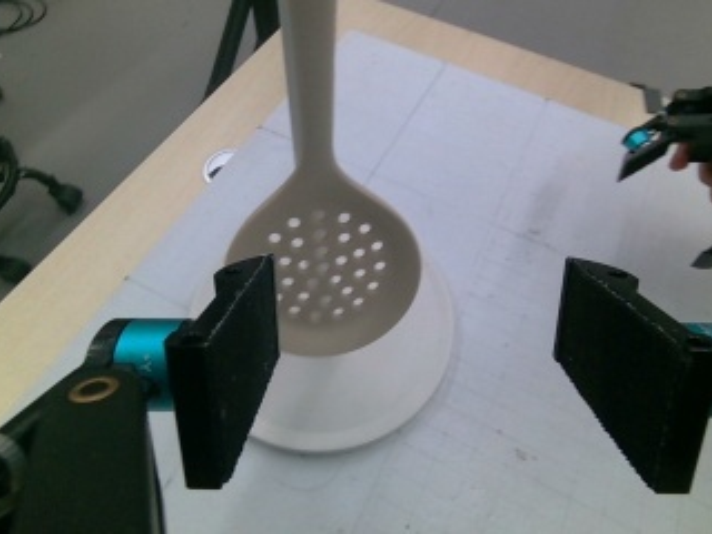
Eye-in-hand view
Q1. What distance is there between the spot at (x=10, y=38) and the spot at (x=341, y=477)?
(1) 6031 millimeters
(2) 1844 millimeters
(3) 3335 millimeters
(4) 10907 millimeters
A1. 2

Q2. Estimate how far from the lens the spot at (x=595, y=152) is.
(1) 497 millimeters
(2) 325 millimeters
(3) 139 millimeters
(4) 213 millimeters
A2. 1

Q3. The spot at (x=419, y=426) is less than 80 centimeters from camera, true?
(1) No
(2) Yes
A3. 2

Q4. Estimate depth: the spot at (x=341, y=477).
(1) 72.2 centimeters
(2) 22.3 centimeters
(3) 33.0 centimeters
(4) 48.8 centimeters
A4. 3

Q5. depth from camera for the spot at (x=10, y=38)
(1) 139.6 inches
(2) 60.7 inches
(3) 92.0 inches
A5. 2

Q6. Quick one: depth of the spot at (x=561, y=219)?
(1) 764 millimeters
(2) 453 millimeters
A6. 2

